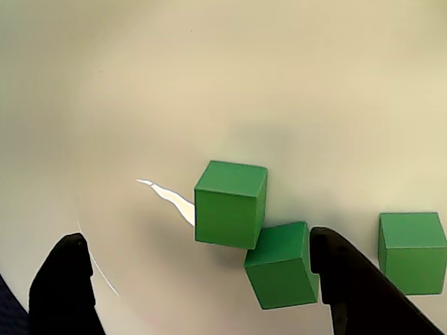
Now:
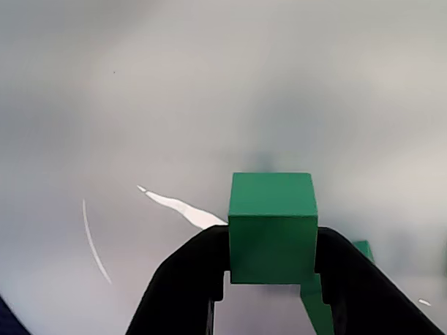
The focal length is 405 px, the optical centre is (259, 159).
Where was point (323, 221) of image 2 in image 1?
[274, 201]
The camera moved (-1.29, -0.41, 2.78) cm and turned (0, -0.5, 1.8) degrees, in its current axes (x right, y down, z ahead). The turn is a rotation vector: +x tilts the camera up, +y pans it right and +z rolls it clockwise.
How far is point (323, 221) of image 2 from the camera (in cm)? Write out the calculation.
In image 1: (274, 201)
Lens distortion: small
Corrected for the turn = (274, 201) rotated by (0, 0.5, -1.8) degrees = (279, 200)
Disparity in x = 279 − 323 = -44 px
Pixels from centre = 279 − 259 = 20 px
Depth = (focal length × move right − pixels from centre × move ahead) ÷ disparity = (405 × (-1.29) − 20 × 2.78) ÷ (-44) = (-522.45 − 55.6) ÷ (-44) = -578.05 ÷ (-44) = 13.1 cm
